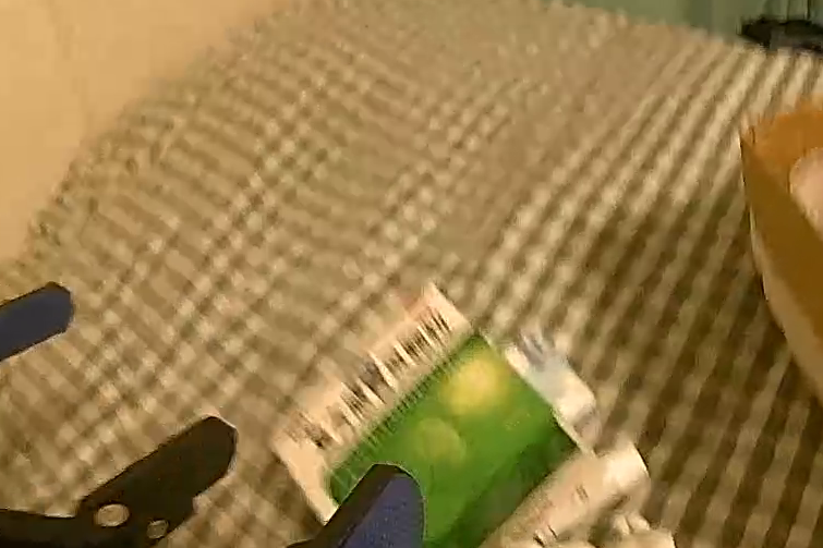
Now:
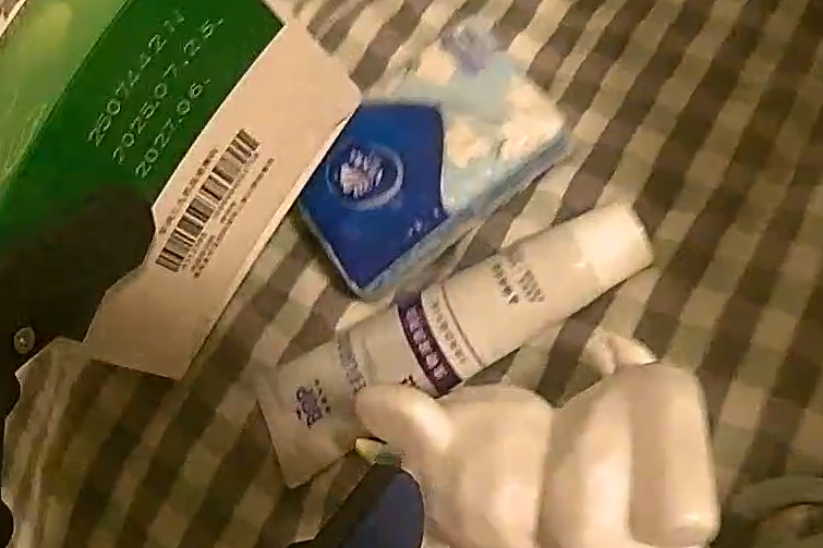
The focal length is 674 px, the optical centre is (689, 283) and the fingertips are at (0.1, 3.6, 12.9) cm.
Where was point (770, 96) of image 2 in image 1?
[717, 368]
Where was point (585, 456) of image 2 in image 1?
out of view
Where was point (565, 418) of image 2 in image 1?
out of view
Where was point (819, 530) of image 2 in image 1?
out of view
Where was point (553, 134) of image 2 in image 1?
[588, 404]
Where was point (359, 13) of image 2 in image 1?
[455, 314]
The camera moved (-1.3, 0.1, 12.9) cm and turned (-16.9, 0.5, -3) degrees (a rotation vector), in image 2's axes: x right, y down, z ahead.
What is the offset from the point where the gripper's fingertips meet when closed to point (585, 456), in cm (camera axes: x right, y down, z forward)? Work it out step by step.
Same point in image 1: out of view, so can't triangulate
Estimated depth: about 10.7 cm
Right of the camera = (x - centre x) * depth / focal length = (585 - 689) * 10.7 / 674 = -1.7 cm
Down from the camera = (y - centre y) * depth / focal length = (456 - 283) * 10.7 / 674 = 2.7 cm
From the fingertips = (right, down, depth) - fingertips = (-1.7, 2.7, 10.7) - (0.1, 3.6, 12.9) = (-1.8, -0.9, -2.2) cm
Is that point where the fingertips would close? maybe
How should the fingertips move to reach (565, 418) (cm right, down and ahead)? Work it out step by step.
Same point in image 1: out of view, so can't triangulate
Estimated depth: about 11.4 cm
Right of the camera: about -2.2 cm
Down from the camera: about 2.4 cm
From the fingertips = (right, down, depth) - fingertips = (-2.2, 2.4, 11.4) - (0.1, 3.6, 12.9) = (-2.3, -1.2, -1.5) cm
Is that point where the fingertips would close? maybe
